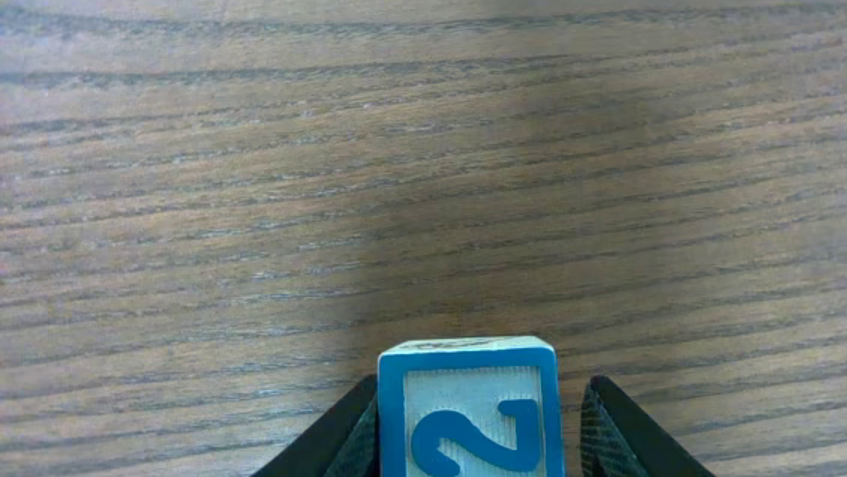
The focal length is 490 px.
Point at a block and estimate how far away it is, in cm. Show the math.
Position in the image: (468, 390)
Edge pixels: (380, 421), (560, 416)
Apparent size = √((560 − 380)² + (421 − 416)²) = 180 px
Actual size ≈ 2.9 cm
Distance from the camera = focal length × actual size / apparent size = 490 × 2.9 / 180 = 7.9 cm
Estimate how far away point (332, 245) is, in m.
0.113
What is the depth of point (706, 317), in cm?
11.1
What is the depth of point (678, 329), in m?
0.110
